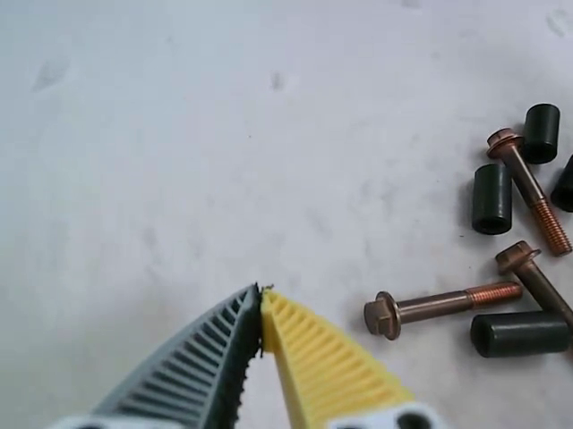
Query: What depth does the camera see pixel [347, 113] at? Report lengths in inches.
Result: 10.4 inches.
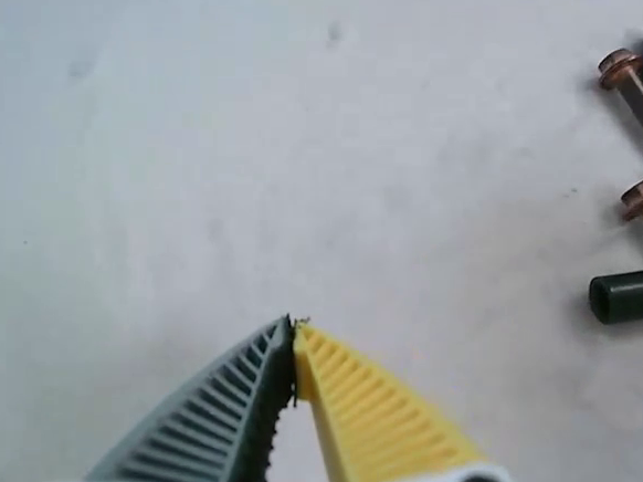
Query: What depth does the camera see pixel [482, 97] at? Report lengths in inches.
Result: 9.6 inches.
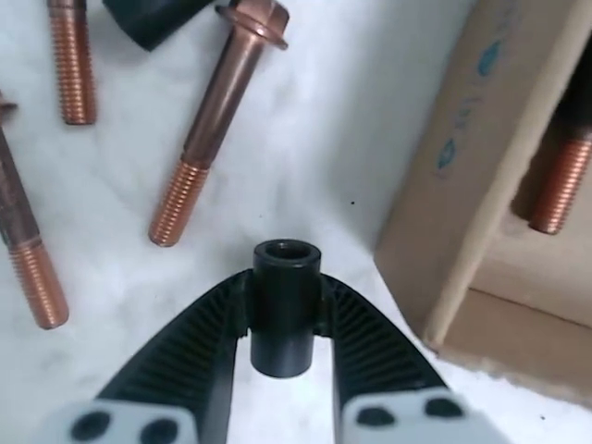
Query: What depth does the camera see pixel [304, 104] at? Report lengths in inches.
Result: 4.9 inches.
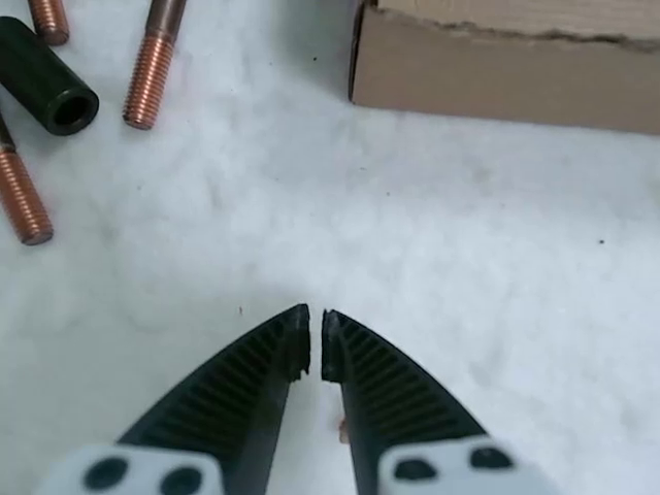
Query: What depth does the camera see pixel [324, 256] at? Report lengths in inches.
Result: 5.9 inches.
